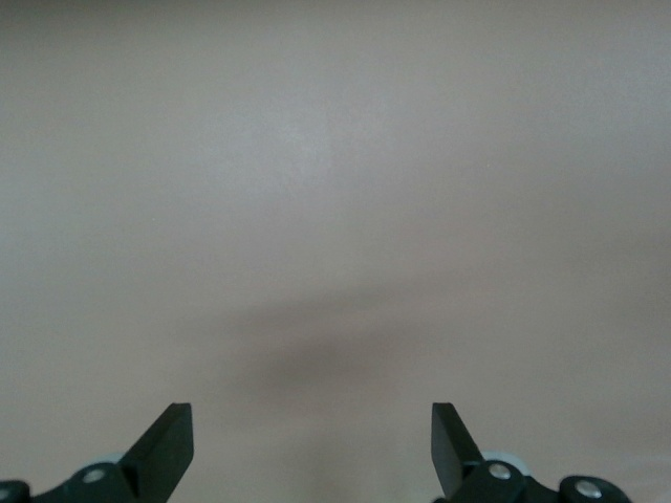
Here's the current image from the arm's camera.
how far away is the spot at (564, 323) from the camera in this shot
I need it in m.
around 0.624 metres
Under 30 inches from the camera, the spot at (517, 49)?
yep
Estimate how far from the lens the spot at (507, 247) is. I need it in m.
around 0.605 metres
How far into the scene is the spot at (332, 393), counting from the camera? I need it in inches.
around 24.7 inches
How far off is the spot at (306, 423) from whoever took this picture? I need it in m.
around 0.631 metres
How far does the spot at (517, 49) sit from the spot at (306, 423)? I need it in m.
around 0.630 metres
